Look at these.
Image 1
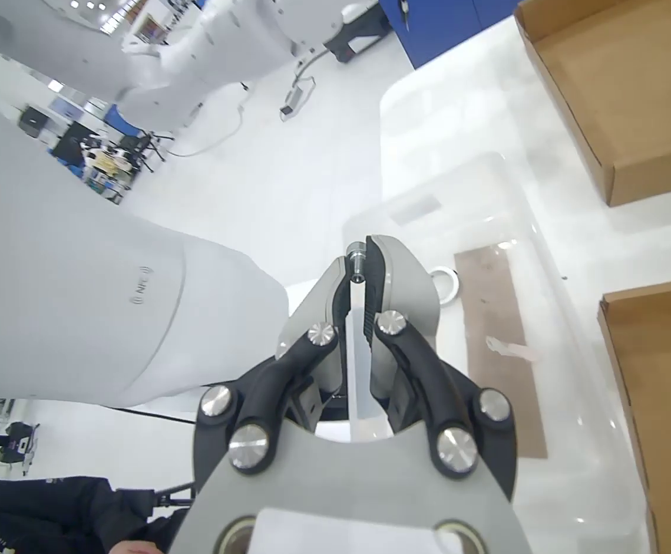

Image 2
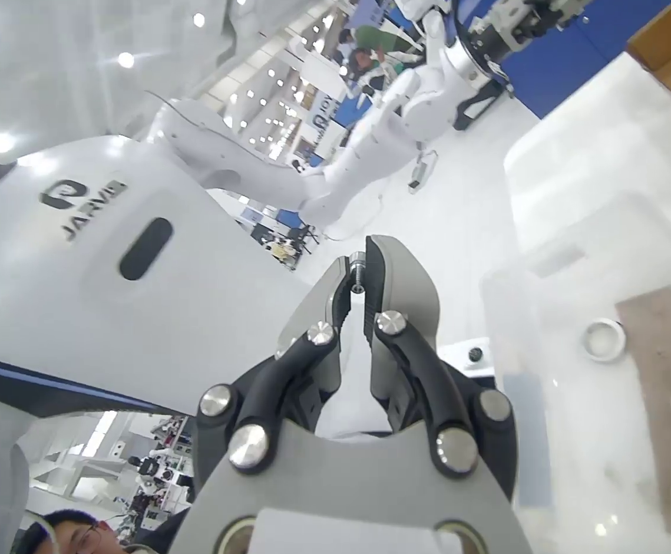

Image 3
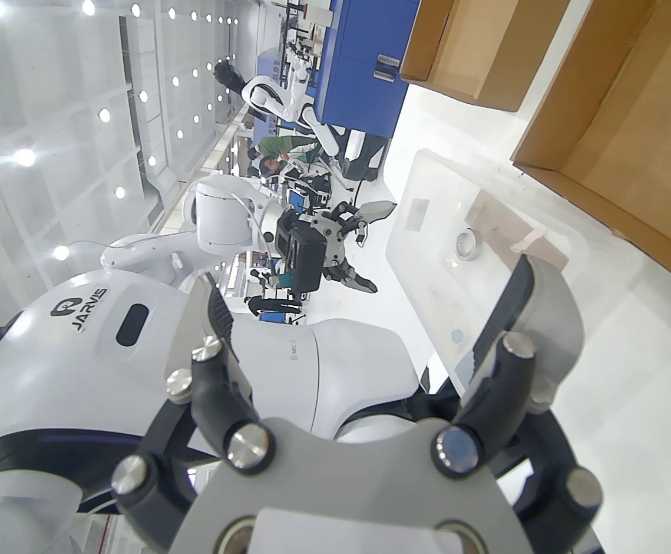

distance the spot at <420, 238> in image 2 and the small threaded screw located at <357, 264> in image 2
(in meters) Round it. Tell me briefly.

roughly 2.43 meters

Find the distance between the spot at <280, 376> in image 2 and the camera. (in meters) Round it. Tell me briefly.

The spot at <280, 376> in image 2 sits about 0.08 meters away.

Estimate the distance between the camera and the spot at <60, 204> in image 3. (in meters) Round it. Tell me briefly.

The depth is 3.44 meters.

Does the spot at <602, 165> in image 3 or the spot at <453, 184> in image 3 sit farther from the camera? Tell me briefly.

The spot at <453, 184> in image 3, I'd say.

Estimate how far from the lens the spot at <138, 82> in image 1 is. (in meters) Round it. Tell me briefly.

0.39 meters or so.

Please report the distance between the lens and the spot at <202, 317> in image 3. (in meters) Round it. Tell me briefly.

Roughly 0.10 meters.

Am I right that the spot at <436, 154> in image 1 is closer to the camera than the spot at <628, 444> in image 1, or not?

no

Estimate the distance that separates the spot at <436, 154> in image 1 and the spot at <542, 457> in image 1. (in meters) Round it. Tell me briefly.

About 0.39 meters, straight-line.

